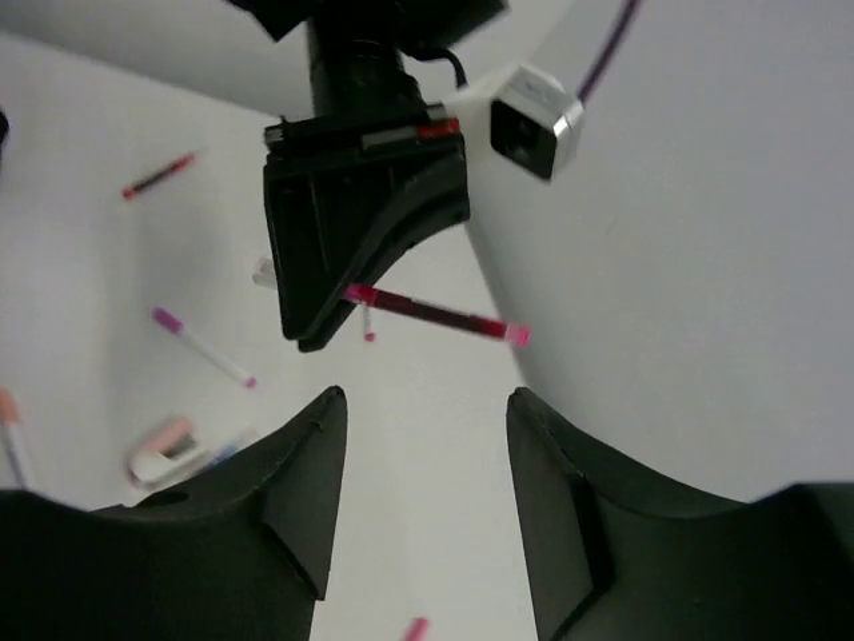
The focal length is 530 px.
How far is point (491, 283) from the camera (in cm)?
89.5
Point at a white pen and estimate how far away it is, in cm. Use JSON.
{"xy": [164, 317], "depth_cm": 52.6}
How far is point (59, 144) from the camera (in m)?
0.566
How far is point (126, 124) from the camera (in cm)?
63.0
